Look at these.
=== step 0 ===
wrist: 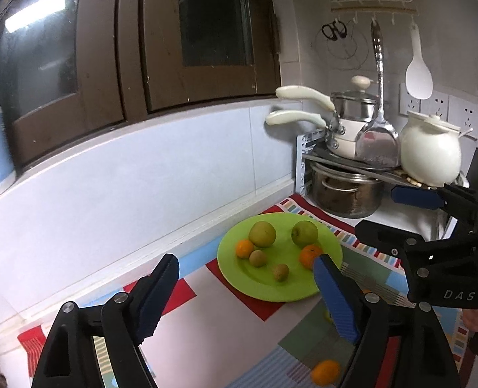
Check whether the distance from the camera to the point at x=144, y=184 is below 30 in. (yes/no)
Yes.

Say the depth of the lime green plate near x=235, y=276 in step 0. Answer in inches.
Its depth is about 12.1 in.

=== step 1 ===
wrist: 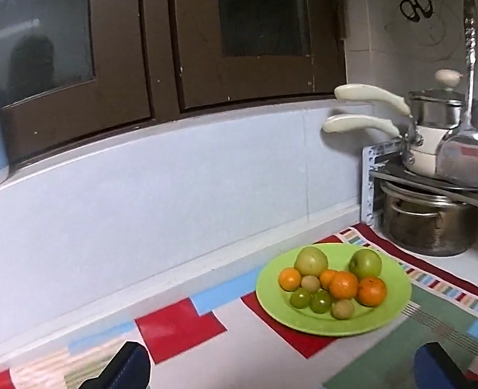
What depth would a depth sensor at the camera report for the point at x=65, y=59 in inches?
14.8 in or so.

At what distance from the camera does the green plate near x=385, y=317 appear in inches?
Estimated at 13.6 in.

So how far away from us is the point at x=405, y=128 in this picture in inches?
Depth: 24.0 in.

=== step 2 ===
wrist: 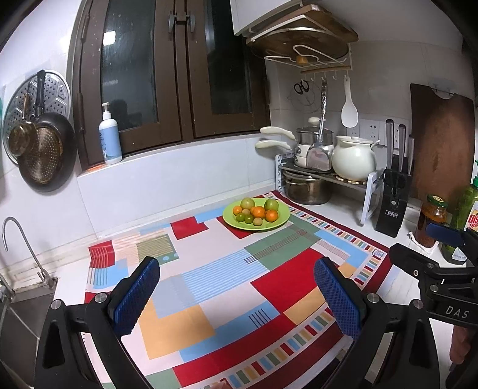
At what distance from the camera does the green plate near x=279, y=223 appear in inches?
Roughly 21.6 in from the viewpoint.

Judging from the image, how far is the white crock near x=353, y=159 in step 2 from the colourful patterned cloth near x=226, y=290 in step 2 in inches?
They're about 19.3 in apart.

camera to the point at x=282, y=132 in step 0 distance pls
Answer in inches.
18.2 in.

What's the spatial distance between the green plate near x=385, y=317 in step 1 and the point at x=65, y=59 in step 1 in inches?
Around 21.6 in.

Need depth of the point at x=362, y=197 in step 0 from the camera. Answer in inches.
Roughly 15.4 in from the viewpoint.

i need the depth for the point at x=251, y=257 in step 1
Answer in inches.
Depth: 19.6 in.

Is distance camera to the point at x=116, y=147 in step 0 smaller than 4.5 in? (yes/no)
No.

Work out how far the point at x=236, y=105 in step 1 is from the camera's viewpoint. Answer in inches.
Close to 20.4 in.

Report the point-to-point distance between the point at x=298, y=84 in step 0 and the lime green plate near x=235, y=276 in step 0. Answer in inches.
Around 18.6 in, point to point.

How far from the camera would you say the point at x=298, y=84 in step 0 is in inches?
The depth is 18.2 in.

